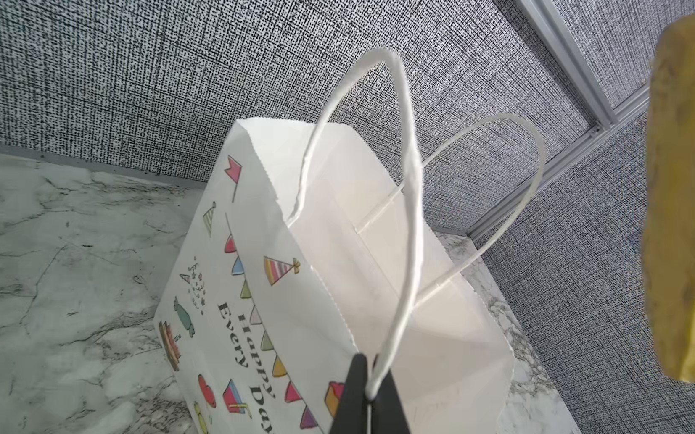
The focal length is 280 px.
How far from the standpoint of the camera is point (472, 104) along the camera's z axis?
53.8 cm

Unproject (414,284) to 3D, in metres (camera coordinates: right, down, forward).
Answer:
(0.018, 0.017, 0.075)

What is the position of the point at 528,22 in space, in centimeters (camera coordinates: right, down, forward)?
(30.0, -30.1, 44.2)

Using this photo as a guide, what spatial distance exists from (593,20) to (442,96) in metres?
0.28

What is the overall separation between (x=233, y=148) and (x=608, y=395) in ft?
2.98

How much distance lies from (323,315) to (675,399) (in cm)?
86.1

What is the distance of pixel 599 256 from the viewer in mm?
665

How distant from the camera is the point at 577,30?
46.7 centimetres

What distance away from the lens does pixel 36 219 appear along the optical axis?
0.32 m

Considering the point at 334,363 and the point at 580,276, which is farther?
the point at 580,276

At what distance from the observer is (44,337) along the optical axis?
26.9cm

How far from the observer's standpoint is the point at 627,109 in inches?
25.32

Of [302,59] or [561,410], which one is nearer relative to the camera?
[302,59]

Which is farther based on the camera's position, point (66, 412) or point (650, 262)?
point (66, 412)

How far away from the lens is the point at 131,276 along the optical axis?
332 mm

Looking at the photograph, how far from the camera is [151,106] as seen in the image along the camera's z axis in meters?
0.39

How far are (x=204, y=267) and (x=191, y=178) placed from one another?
31.8cm

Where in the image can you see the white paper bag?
(344, 257)
